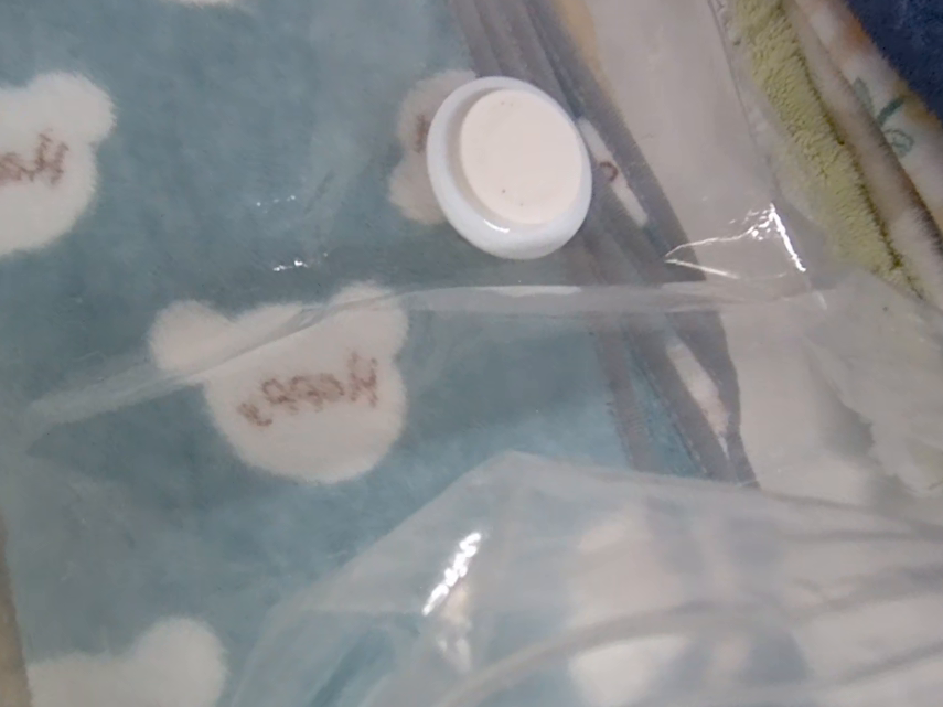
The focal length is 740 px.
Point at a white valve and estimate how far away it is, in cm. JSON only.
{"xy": [511, 168], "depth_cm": 19.5}
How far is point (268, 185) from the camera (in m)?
0.184
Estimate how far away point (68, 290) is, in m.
0.177
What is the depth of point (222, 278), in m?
0.178
